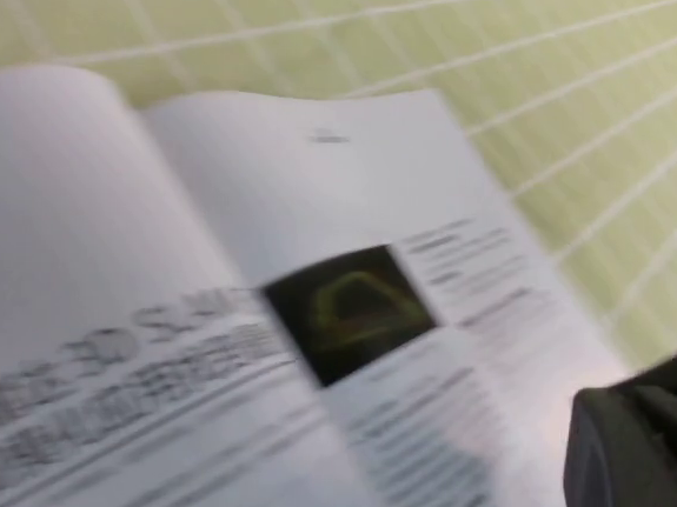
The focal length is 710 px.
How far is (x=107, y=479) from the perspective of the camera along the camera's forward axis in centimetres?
18.9

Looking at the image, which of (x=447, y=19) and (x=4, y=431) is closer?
(x=4, y=431)

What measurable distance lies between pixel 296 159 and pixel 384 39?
118mm

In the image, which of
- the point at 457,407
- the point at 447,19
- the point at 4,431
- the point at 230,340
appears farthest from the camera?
the point at 447,19

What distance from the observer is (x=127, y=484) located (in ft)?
0.62

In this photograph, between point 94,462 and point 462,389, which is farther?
point 462,389

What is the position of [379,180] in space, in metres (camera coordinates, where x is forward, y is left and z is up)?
(0.317, -0.018, 0.033)

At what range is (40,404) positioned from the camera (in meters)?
0.19

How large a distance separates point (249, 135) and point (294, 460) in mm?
128

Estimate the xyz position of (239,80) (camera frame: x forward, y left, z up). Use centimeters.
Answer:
(29.9, 4.1, 7.2)

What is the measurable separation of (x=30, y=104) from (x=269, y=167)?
86mm

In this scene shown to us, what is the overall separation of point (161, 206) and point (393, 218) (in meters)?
0.11

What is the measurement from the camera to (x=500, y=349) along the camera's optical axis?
30.4cm

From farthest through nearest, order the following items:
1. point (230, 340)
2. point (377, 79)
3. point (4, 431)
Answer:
point (377, 79) > point (230, 340) > point (4, 431)

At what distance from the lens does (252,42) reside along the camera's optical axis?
0.31 metres

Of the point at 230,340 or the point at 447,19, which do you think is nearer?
the point at 230,340

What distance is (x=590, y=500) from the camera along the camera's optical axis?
99 millimetres

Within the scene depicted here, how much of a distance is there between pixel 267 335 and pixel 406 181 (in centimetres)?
12.2

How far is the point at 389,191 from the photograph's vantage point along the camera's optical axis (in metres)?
0.32

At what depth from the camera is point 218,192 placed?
262 mm

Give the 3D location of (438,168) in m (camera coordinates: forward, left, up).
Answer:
(0.348, -0.049, 0.042)

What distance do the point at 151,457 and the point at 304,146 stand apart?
5.88 inches

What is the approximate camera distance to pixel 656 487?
0.08 metres
